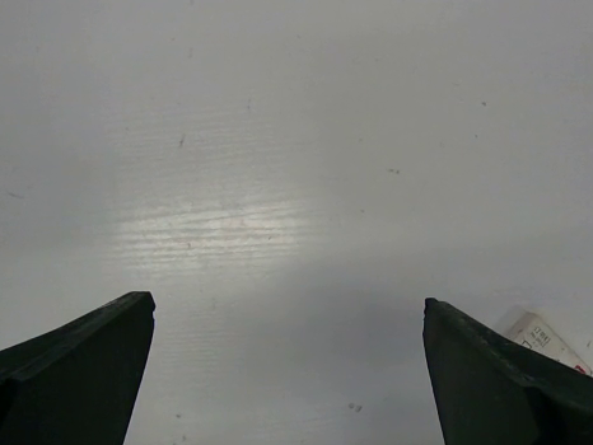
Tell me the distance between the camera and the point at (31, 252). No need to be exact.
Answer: 330 mm
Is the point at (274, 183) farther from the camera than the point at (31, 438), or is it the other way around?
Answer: the point at (274, 183)
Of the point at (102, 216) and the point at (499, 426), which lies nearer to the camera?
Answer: the point at (499, 426)
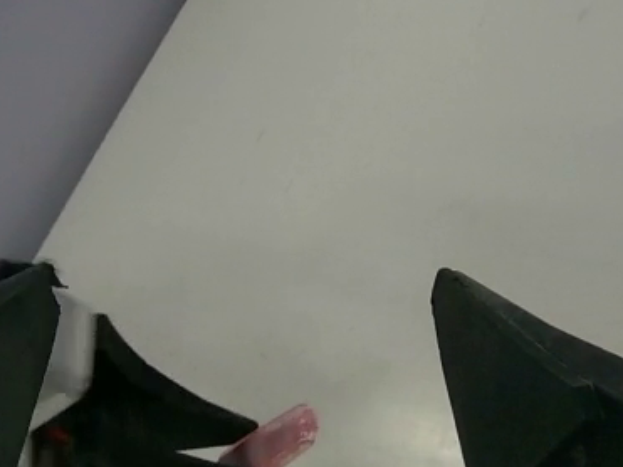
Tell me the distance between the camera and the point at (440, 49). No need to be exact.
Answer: 549 mm
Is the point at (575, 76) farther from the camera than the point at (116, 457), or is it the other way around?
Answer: the point at (575, 76)
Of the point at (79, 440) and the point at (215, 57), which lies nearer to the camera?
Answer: the point at (79, 440)
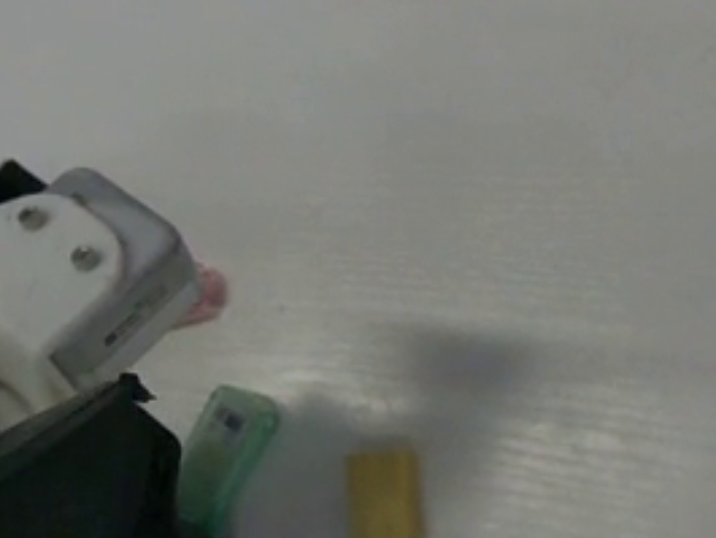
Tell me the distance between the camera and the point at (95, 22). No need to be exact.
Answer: 478 mm
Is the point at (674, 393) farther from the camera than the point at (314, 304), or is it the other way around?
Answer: the point at (314, 304)
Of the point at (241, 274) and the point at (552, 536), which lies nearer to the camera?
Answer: the point at (552, 536)
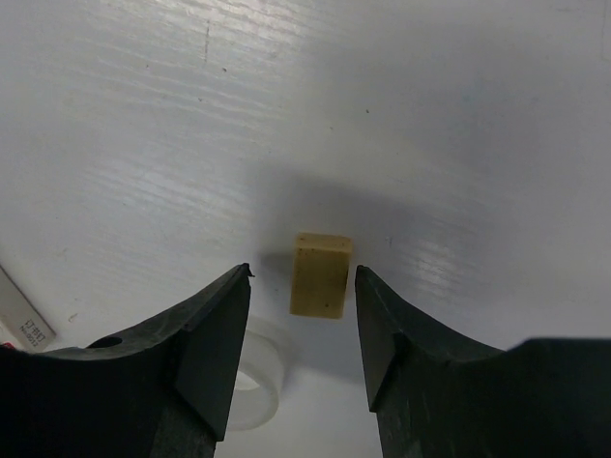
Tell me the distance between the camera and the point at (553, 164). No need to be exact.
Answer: 134 mm
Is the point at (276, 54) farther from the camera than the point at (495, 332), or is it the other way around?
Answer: the point at (495, 332)
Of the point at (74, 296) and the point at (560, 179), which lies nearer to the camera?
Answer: the point at (560, 179)
